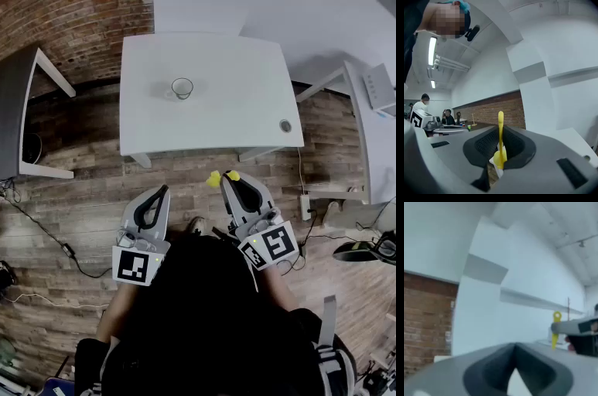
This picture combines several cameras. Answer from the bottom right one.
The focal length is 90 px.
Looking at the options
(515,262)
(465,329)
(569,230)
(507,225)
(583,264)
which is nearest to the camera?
(465,329)

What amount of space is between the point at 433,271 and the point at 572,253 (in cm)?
327.8

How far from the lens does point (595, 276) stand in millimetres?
2672

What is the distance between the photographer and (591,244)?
1.544 metres

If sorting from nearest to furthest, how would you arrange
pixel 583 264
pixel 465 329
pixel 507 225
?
pixel 465 329 < pixel 507 225 < pixel 583 264

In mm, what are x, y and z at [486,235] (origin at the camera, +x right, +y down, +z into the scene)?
(-155, -594, 762)

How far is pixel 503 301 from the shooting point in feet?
3.913

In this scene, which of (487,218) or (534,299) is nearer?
(487,218)

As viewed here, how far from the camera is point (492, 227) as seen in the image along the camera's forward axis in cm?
80.6

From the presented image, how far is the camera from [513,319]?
1241 mm

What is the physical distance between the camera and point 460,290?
0.772m

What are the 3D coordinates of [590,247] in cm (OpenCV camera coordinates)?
(248.0, -150.0, 163.1)

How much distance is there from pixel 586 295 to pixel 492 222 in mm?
5112

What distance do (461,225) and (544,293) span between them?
1525 mm

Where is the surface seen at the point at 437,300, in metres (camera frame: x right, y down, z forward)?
(-0.623, 0.016, 0.816)

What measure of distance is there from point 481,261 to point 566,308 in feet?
7.654

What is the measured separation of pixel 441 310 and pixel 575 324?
3.301 feet

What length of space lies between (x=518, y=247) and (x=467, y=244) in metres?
0.754

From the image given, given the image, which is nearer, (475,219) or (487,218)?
(487,218)

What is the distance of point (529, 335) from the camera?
53.70 inches

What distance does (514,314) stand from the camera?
1256 mm

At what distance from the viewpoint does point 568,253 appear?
2.114 meters

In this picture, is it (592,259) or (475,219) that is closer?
(475,219)
